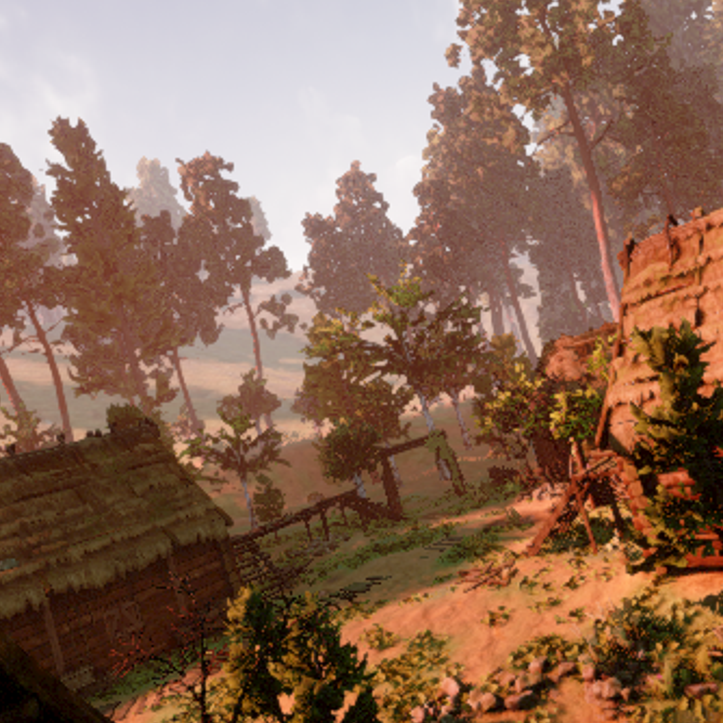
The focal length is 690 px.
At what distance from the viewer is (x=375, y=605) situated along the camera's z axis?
21081 millimetres

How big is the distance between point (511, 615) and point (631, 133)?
61885mm

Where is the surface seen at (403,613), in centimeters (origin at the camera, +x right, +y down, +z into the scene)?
(127, 705, 1941)

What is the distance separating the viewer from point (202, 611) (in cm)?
2396

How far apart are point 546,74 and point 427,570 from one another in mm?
58156

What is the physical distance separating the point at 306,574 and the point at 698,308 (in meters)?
18.7

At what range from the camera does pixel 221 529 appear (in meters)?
25.6

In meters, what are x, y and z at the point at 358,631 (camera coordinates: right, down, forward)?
(0.01, 7.42, 19.25)

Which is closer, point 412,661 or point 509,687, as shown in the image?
point 509,687

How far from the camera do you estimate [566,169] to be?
254ft

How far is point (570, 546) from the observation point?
65.6 ft

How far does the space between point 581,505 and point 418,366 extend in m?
27.1

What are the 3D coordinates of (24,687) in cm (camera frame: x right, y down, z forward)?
(-312, 307, 687)

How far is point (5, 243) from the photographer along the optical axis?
61.3m

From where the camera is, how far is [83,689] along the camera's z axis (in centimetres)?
2148

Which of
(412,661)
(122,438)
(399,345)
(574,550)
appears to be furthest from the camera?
(399,345)

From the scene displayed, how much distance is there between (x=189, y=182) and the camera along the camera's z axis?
70.9 metres

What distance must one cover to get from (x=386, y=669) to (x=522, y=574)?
4762mm

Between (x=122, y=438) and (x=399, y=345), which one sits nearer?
(x=122, y=438)

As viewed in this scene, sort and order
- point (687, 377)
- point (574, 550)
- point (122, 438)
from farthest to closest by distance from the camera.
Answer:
point (122, 438) → point (574, 550) → point (687, 377)

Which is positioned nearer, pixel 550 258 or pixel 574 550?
pixel 574 550

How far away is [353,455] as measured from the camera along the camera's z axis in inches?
1435

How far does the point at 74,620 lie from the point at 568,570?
15.2m
